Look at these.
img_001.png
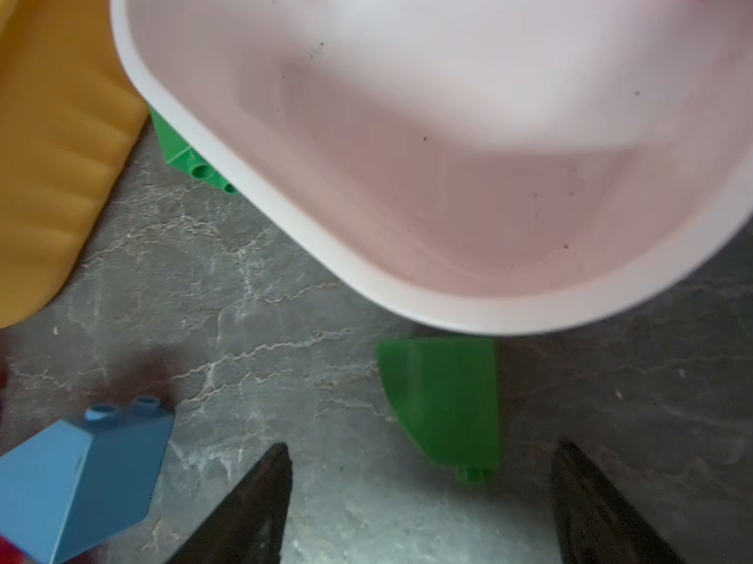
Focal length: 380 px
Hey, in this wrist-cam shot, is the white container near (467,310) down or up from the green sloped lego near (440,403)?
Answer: up
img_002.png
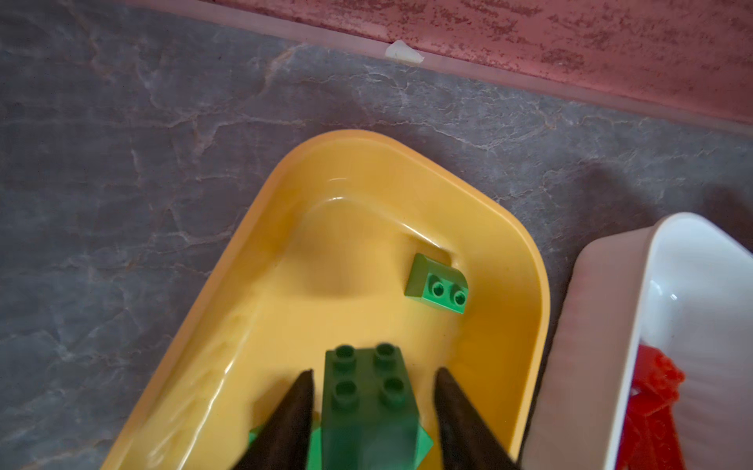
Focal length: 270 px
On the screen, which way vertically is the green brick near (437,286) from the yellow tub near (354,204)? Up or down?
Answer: down
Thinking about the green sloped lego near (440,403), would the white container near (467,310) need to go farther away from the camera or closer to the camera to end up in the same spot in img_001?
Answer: farther
